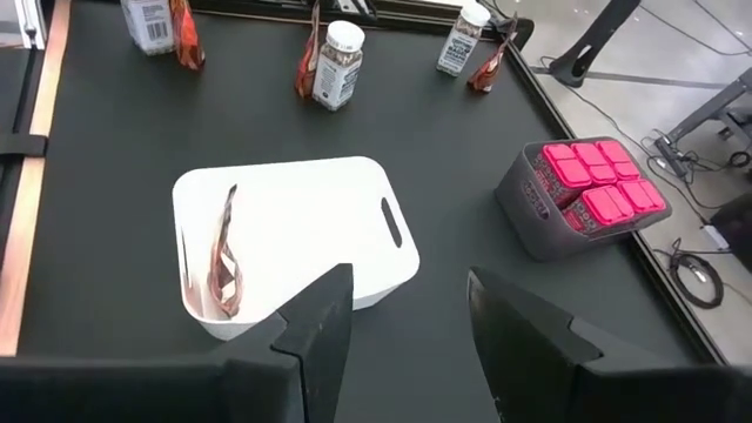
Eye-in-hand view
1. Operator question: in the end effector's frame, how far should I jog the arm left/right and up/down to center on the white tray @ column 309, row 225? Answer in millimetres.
It's 82 mm left and 93 mm down.
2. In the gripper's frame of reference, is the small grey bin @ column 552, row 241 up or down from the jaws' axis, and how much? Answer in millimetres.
Go 136 mm down.
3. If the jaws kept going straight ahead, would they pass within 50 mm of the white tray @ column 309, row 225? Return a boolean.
False
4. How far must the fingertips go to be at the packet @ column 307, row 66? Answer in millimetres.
445 mm in a straight line.
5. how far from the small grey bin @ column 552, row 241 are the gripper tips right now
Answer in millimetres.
It measures 398 mm.
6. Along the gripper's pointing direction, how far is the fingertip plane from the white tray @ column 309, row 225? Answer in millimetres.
266 mm.
